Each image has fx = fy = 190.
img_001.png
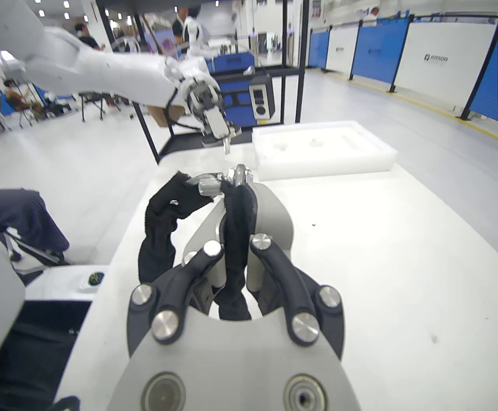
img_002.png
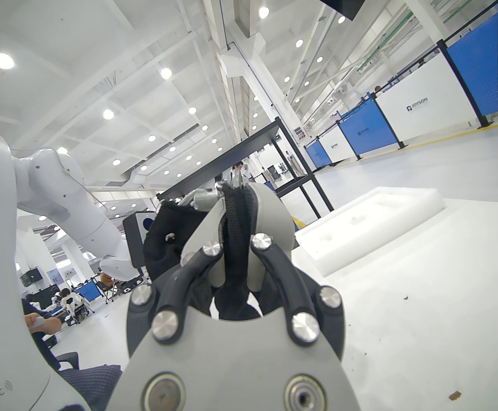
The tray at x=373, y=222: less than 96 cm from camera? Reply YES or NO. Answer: YES
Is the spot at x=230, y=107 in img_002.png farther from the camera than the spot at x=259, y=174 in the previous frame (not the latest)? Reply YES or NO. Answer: YES
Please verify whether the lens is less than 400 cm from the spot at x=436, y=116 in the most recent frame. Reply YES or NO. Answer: YES
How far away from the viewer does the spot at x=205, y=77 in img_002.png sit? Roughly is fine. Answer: 478 cm
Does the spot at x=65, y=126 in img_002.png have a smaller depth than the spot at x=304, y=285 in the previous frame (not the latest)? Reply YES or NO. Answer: NO
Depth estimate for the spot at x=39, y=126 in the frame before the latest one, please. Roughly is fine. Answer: 317 cm
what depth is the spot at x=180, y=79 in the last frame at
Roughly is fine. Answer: 443 cm
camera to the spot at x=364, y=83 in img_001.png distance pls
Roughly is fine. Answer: 342 cm
